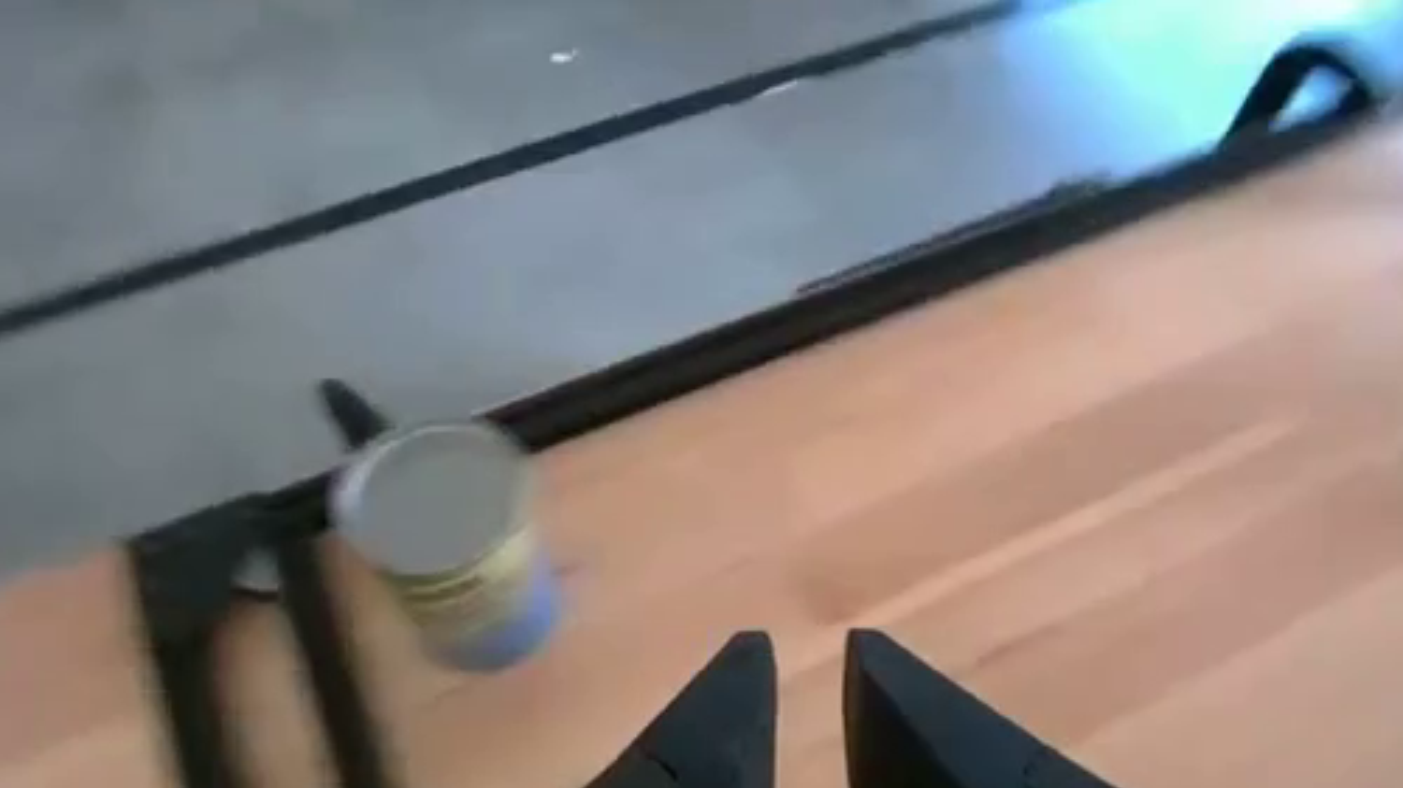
- the can at (436, 486) breadth: 2.2in
